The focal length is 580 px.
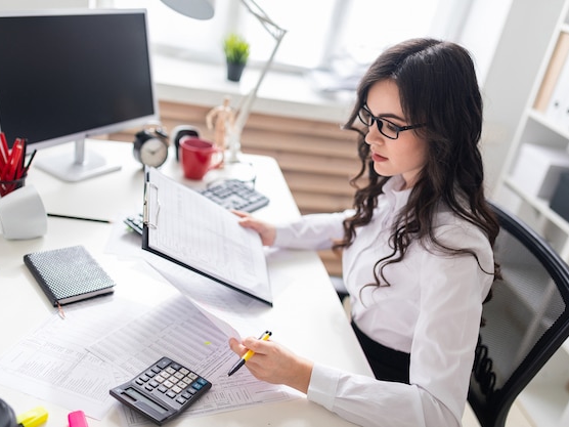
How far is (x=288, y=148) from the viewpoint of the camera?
7.63ft

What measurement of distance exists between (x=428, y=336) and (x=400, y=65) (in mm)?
495

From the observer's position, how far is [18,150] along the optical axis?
1250mm

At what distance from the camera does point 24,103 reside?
1.34 meters

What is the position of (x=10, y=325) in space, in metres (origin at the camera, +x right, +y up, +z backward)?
(-0.47, -0.19, -1.00)

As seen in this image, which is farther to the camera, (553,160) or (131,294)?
(553,160)

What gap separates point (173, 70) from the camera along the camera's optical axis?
7.34ft

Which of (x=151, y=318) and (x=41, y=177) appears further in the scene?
(x=41, y=177)

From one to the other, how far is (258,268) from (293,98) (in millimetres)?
1123

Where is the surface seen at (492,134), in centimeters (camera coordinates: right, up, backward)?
(85, 32, -239)

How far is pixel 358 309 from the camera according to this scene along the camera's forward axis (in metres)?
1.27

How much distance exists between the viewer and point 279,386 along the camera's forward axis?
39.2 inches

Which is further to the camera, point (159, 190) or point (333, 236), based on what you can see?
point (333, 236)

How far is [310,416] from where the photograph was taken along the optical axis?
95 centimetres

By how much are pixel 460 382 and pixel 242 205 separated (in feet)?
2.49

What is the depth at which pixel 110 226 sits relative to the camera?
1.35 metres

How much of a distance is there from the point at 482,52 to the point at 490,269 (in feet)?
5.05

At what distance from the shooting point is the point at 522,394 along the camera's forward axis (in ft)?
6.91

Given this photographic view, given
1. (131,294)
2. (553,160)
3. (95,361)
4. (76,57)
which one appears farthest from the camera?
(553,160)

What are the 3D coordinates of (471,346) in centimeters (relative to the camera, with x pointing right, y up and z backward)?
(31, -22, -98)

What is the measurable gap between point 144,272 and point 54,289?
0.19 m

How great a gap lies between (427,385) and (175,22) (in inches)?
70.2

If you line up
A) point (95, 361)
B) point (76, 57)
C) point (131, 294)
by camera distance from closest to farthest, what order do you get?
1. point (95, 361)
2. point (131, 294)
3. point (76, 57)
